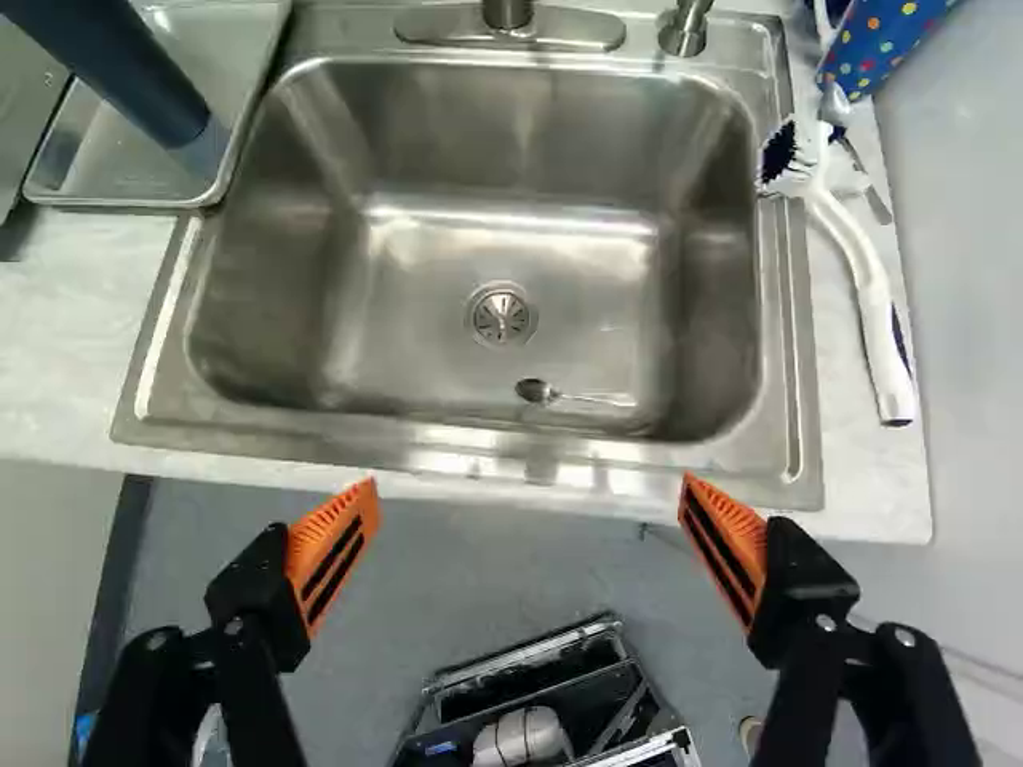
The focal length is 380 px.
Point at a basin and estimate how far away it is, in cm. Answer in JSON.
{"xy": [445, 227], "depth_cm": 57.2}
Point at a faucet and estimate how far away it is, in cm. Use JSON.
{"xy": [683, 35], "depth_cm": 39.1}
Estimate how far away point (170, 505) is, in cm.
97.4
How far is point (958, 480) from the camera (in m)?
0.30
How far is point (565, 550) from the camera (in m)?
1.10
